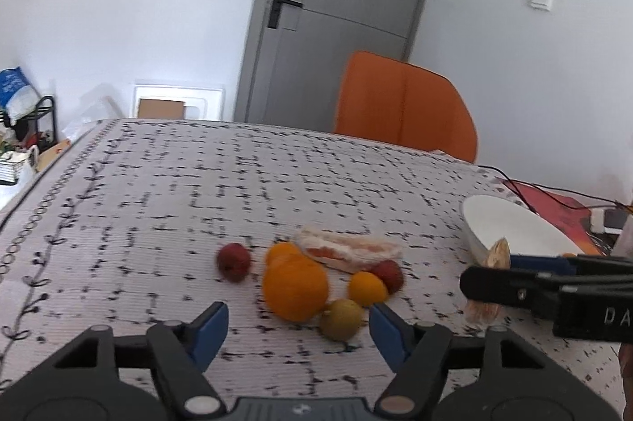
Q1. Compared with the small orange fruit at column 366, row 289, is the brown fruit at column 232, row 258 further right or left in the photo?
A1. Left

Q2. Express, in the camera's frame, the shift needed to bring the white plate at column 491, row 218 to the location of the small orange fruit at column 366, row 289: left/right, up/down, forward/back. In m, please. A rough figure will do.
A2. 0.18 m to the left, 0.05 m down, 0.13 m back

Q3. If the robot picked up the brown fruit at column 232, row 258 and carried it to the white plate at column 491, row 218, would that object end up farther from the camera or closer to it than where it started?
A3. Farther

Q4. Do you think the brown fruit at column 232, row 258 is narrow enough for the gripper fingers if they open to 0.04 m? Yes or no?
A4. Yes

